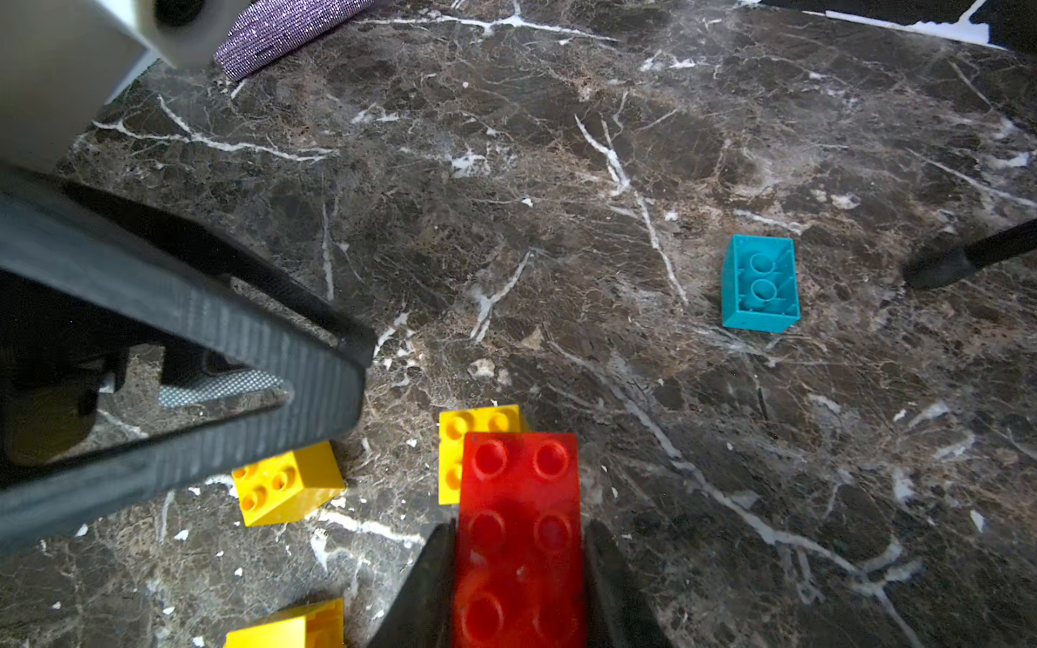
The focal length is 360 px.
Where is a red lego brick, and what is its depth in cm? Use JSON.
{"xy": [520, 606], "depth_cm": 7.9}
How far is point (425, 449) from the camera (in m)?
0.216
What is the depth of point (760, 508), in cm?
18.6
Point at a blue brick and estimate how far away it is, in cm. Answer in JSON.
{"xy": [758, 277], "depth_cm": 20.8}
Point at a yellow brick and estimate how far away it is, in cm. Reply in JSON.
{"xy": [286, 484], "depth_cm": 17.7}
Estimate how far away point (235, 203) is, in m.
0.304
